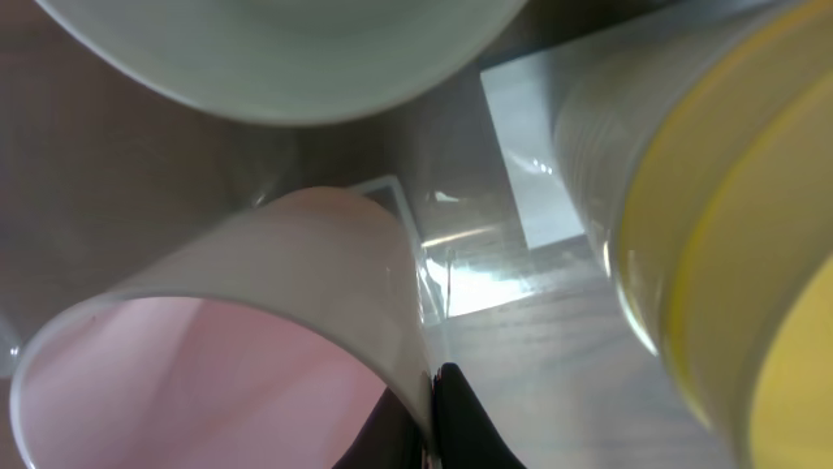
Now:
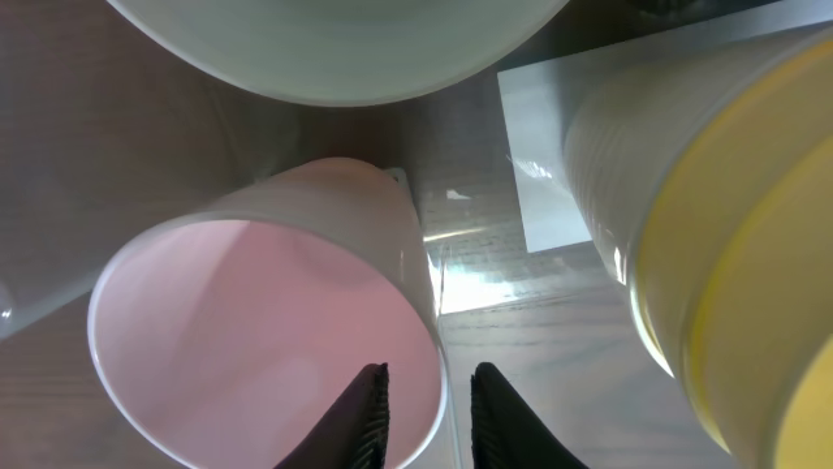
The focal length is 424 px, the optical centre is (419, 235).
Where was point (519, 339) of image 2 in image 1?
[529, 337]
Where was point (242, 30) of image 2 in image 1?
[220, 57]
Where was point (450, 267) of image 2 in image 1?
[457, 268]
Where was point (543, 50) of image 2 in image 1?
[524, 46]
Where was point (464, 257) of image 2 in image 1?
[468, 258]
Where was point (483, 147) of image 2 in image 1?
[474, 148]
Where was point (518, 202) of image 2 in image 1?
[514, 200]
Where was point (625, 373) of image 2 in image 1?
[641, 363]
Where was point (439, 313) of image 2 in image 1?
[445, 318]
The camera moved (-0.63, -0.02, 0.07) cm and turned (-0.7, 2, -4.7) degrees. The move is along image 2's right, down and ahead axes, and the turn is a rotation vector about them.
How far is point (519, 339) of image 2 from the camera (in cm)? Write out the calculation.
Same point in image 1: (529, 337)
Lens distortion: small
Corrected for the turn = (529, 337) rotated by (0.7, -2, 4.7) degrees = (505, 339)
Parallax in x = 505 - 519 = -14 px
Pixels from centre = 505 - 419 = 86 px
Depth = (focal length × move right - pixels from centre × move ahead) / parallax = (424 × (-0.63) - 86 × 0.07) / (-14) = (-267.12 - 6.02) / (-14) = -273.14 / (-14) = 19.5 cm
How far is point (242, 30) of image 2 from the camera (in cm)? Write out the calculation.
Same point in image 1: (220, 57)
Lens distortion: small
Corrected for the turn = (220, 57) rotated by (0.7, -2, 4.7) degrees = (216, 31)
Parallax in x = 216 - 242 = -26 px
Pixels from centre = 216 - 419 = -203 px
Depth = (focal length × move right - pixels from centre × move ahead) / parallax = (424 × (-0.63) - (-203) × 0.07) / (-26) = (-267.12 - (-14.21)) / (-26) = -252.91 / (-26) = 9.7 cm
